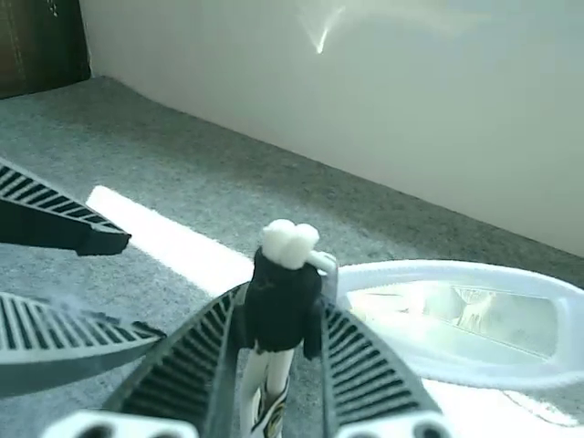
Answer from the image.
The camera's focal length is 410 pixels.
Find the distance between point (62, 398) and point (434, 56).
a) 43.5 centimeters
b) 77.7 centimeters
a

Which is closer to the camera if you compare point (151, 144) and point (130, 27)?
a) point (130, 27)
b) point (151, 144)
b

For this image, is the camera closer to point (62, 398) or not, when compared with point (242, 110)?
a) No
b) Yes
b

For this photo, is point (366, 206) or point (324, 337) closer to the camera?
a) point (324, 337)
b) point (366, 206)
a

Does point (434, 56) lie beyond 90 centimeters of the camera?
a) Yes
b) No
b

